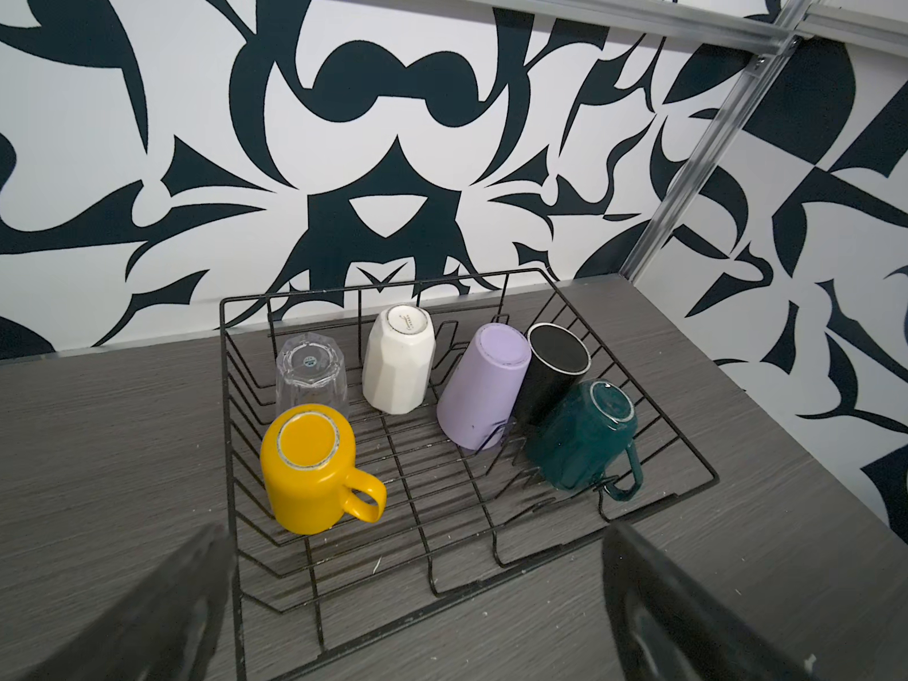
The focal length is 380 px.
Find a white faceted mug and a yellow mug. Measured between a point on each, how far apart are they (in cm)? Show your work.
White faceted mug: at (404, 337), depth ≈ 40.1 cm
Yellow mug: at (308, 447), depth ≈ 31.6 cm
Difference in the image plane ≈ 11.4 cm
Depth difference = 40.1 - 31.6 = 8.5 cm
Total distance = sqrt(difference in the image plane^2 + depth difference^2) = sqrt(11.4^2 + 8.5^2) = 14.2 cm
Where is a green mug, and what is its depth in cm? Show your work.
Pixel: (587, 430)
Edge pixels: (560, 488), (633, 407)
Size in the image = sqrt((633 - 560)^2 + (488 - 407)^2) = 109 px
Physical size ≈ 11.7 cm
Distance = focal length * physical size / size in the image = 380 * 11.7 / 109 = 40.8 cm
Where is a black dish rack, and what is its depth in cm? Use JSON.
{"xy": [476, 521], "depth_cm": 42.6}
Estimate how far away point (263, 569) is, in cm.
35.3
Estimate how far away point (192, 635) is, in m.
0.081
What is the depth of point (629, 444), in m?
0.395
